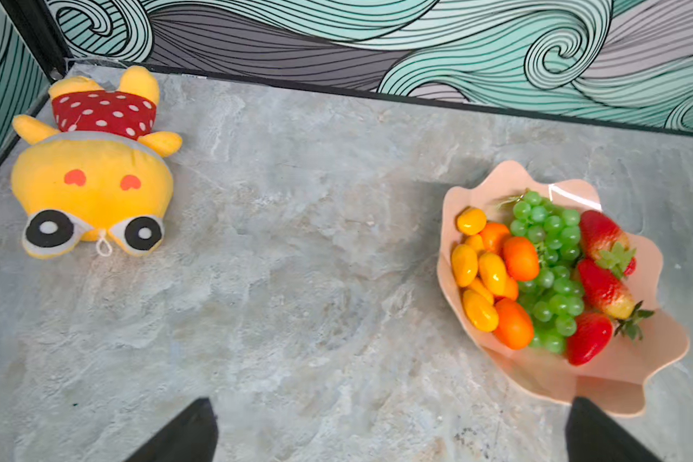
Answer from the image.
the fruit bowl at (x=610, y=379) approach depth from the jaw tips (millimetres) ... 164
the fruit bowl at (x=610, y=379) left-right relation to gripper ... right
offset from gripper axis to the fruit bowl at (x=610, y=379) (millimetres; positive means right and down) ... 199, 195
